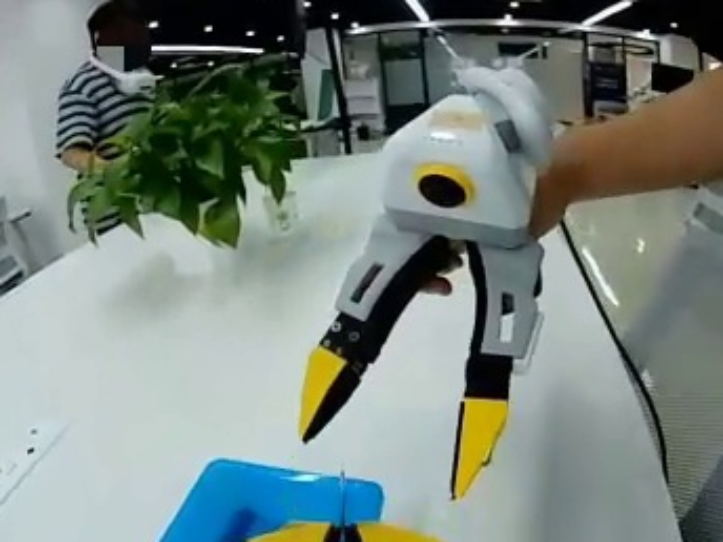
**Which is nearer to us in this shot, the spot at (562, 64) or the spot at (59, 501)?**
the spot at (59, 501)

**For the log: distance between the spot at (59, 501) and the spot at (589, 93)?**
around 659.8 cm

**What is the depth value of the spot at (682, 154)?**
around 23.1 cm

